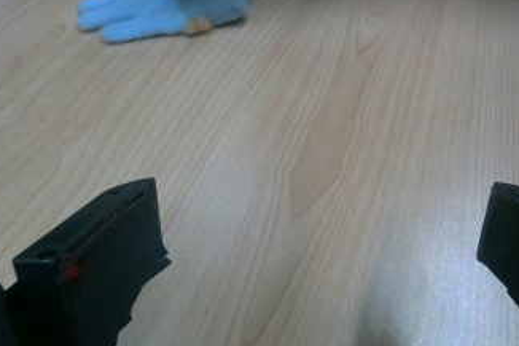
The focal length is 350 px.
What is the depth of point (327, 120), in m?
0.190
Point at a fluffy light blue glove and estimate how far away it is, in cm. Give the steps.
Location: (132, 15)
Edge pixels: (78, 17), (239, 17)
Span in pixels = 239 - 78 = 161 px
Actual span ≈ 11.9 cm
Depth = focal length · actual span / span in pixels = 350 · 11.9 / 161 = 25.9 cm
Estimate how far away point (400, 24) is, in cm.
23.8
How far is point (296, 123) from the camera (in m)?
0.189
